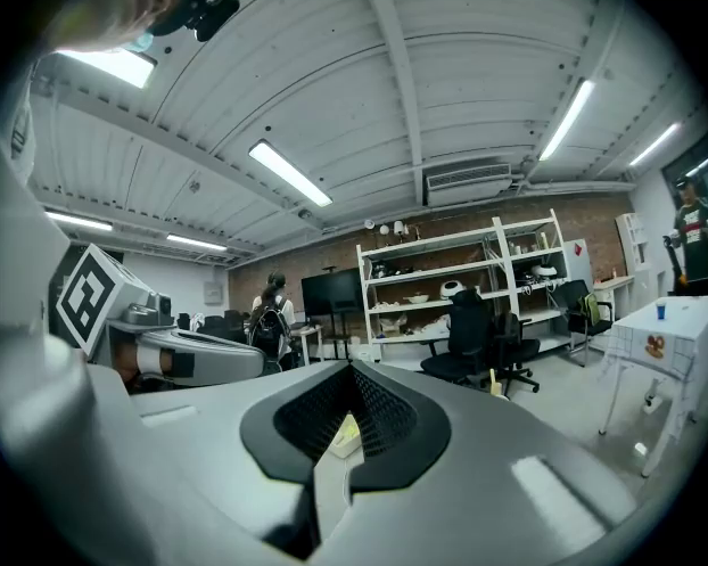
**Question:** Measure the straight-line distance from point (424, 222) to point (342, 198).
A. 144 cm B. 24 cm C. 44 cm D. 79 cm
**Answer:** A

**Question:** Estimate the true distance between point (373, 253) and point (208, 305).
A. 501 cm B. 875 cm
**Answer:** A

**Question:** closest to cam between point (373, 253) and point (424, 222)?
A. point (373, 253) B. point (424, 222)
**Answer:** A

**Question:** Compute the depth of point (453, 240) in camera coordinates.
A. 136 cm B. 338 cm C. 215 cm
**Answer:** C

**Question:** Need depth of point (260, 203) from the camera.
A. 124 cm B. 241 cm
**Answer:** B

